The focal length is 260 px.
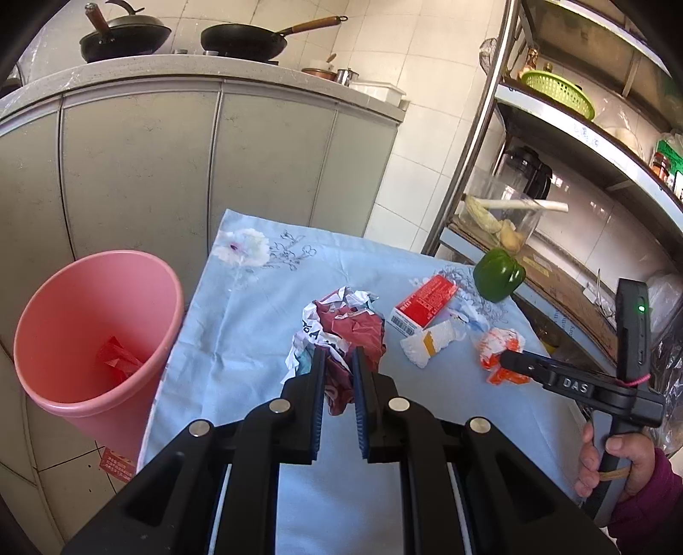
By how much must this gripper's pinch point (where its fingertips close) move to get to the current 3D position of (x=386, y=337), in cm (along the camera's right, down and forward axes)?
(5.0, 1.6, 14.6)

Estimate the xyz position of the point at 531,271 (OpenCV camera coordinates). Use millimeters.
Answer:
(458, -42, 506)

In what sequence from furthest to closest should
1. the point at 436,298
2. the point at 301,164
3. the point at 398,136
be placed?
the point at 398,136 → the point at 301,164 → the point at 436,298

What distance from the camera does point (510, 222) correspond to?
583 mm

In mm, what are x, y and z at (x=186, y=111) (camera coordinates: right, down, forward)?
(-344, -399, 414)

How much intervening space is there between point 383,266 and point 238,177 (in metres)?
0.500

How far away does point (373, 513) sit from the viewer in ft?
0.423

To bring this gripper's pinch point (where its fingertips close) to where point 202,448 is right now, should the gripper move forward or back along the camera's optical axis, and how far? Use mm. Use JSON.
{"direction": "back", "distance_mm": 77}

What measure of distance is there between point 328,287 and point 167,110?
53.3 centimetres

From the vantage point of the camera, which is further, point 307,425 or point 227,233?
point 227,233

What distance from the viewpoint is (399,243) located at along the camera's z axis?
115.0 cm

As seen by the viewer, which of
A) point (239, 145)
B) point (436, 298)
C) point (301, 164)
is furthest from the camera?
point (301, 164)

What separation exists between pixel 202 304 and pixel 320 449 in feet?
0.559

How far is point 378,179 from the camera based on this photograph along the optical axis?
1075mm

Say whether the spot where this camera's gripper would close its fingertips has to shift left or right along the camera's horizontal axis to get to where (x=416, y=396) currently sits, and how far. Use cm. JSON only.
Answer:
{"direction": "right", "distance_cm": 7.2}

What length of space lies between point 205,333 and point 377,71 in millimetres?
1277

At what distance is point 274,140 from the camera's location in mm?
634

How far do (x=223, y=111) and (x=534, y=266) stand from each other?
2.865 feet

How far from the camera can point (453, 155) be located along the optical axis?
2.774 ft

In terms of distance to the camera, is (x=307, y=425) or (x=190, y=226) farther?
(x=190, y=226)

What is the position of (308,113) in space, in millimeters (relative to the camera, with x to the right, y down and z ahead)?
(-91, -517, 647)

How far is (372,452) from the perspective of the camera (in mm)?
63

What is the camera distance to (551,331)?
2.087 ft

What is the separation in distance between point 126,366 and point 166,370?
216 millimetres

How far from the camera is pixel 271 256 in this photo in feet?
1.093

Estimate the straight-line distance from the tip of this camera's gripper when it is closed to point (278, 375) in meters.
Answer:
0.097

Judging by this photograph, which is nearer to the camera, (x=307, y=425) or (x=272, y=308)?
(x=307, y=425)
